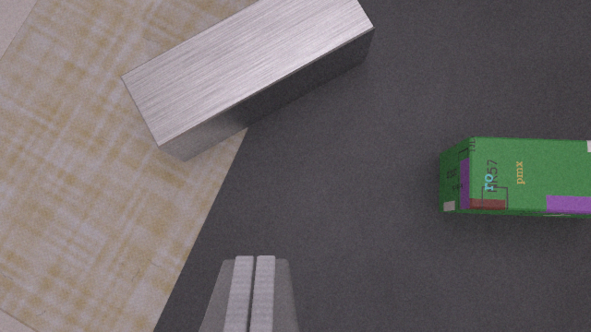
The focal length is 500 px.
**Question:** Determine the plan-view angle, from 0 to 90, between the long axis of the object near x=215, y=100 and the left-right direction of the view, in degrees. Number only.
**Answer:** 29

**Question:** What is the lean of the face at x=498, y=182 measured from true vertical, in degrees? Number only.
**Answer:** 90

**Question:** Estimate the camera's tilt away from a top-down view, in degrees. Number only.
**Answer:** 7

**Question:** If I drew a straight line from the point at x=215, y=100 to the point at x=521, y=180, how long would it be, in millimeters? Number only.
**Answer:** 131

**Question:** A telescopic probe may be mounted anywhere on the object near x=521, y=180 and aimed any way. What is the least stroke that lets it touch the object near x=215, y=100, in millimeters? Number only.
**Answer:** 62

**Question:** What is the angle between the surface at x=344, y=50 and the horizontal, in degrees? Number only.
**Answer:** 89

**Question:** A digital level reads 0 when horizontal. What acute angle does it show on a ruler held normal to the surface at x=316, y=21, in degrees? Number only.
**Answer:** 90

